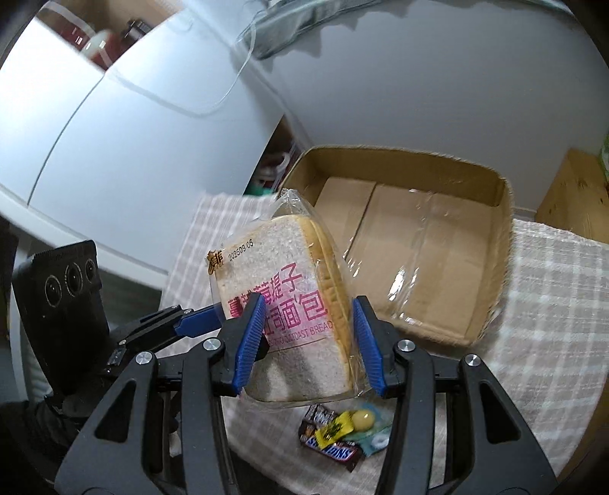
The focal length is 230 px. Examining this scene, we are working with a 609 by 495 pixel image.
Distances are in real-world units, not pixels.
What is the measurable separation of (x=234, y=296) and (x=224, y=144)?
0.571 meters

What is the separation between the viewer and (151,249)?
456 millimetres

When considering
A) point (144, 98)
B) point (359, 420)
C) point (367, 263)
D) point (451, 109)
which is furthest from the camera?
point (451, 109)

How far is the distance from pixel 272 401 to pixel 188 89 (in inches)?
25.20

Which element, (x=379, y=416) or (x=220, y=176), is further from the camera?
(x=220, y=176)

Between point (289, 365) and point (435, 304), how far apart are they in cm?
17.2

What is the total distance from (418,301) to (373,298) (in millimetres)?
49

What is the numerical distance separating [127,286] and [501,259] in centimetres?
72.8

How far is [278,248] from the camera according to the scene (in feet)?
0.379

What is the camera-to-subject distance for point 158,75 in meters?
0.366

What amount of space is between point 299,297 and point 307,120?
2.553 feet

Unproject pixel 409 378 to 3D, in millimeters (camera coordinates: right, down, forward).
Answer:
(30, 40, 55)

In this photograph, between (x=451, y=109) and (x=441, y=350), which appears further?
(x=451, y=109)

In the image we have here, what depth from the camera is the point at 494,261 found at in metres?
0.162

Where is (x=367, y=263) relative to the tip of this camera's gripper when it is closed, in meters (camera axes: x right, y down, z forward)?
(0.069, -0.011, 0.129)

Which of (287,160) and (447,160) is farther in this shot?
(287,160)

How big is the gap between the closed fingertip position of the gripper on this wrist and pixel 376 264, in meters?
0.146

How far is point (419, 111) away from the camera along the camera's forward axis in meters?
0.528

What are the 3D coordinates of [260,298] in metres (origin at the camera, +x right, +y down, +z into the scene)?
(-0.020, 0.026, 0.104)

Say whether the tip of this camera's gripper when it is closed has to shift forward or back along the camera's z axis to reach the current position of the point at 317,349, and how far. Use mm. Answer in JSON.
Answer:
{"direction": "back", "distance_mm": 32}

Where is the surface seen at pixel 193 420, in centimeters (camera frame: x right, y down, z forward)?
(-2.7, 4.3, 3.9)

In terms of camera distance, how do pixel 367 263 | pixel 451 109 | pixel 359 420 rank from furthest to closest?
pixel 451 109 → pixel 367 263 → pixel 359 420

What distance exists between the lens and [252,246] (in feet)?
0.408

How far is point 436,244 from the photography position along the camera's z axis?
0.225 m

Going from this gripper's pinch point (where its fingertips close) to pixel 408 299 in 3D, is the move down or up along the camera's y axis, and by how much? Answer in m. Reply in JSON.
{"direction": "down", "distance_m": 0.024}

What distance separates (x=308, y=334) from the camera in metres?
0.101

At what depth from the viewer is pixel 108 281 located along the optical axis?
0.436 m
